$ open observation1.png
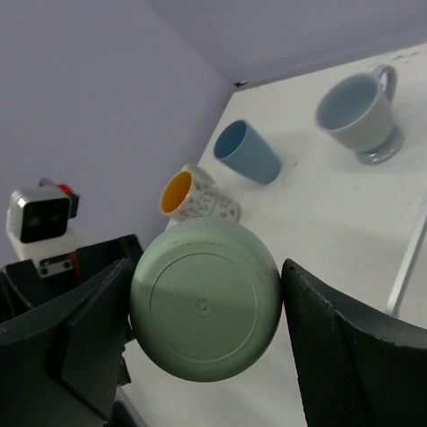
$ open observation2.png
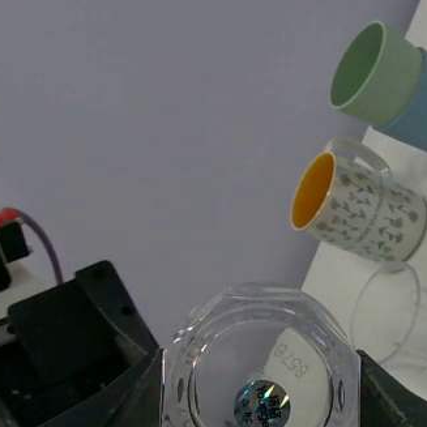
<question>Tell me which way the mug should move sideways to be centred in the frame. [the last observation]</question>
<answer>left</answer>
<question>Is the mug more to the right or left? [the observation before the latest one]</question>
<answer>right</answer>
